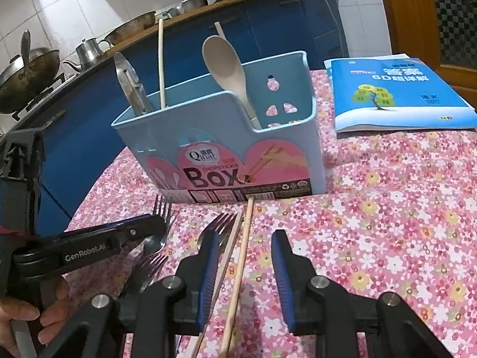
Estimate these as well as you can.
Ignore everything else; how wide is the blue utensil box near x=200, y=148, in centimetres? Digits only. 12.6
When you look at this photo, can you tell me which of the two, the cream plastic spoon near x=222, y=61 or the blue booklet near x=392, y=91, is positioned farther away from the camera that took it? blue booklet
